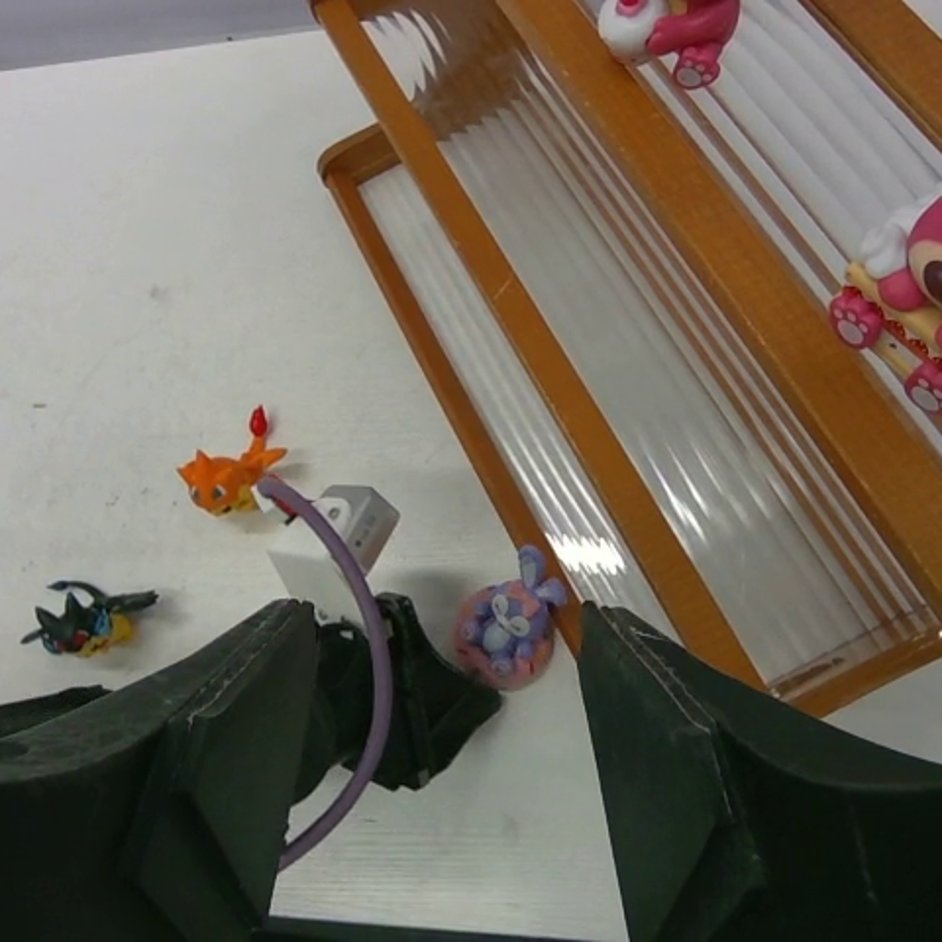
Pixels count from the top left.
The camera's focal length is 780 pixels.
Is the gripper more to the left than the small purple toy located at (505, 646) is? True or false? True
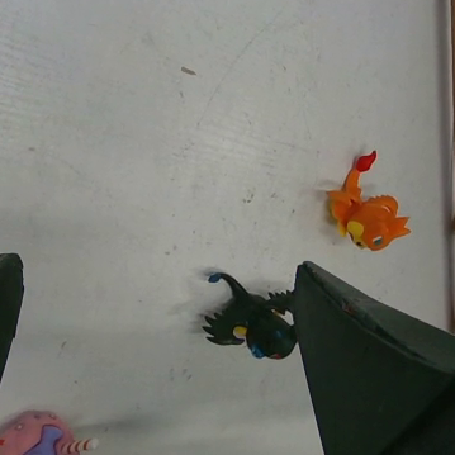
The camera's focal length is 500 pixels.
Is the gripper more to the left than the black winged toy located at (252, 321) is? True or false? True
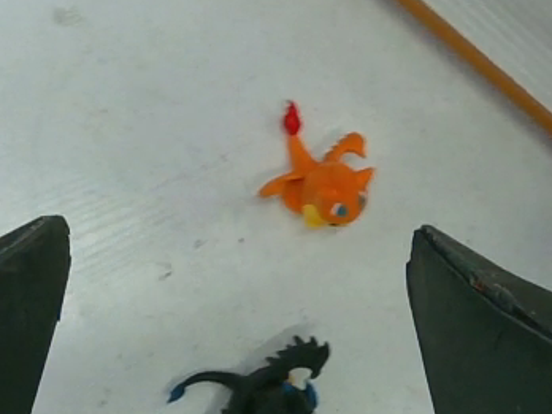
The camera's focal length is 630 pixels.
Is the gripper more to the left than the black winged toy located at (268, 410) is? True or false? True
